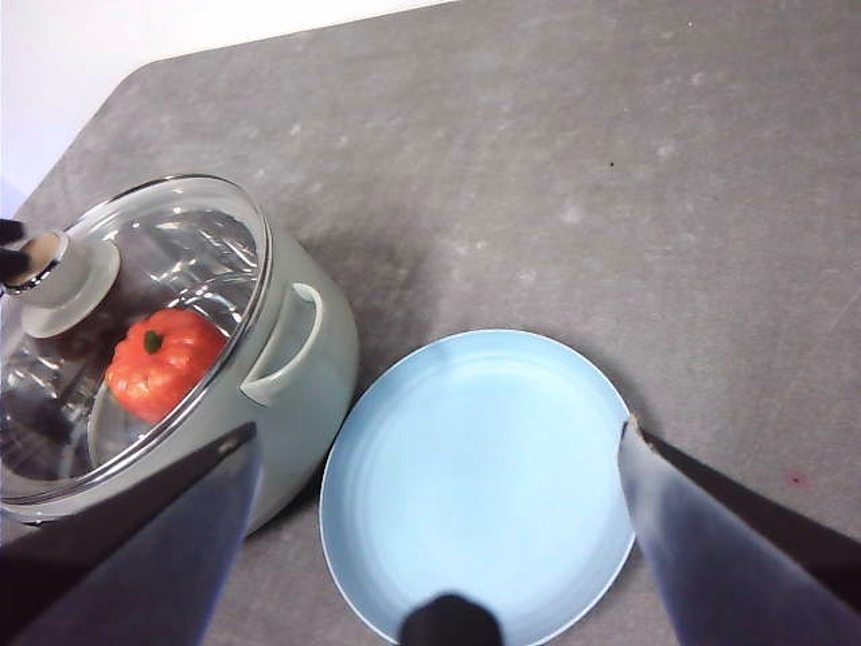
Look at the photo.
The blue plate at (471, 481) lies roughly 26.2 cm from the fingertips.
The orange pumpkin is located 31.3 cm from the end effector's fingertips.
